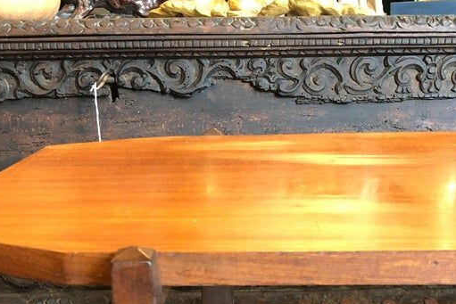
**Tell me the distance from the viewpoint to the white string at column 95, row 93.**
Depth: 153.8 centimeters.

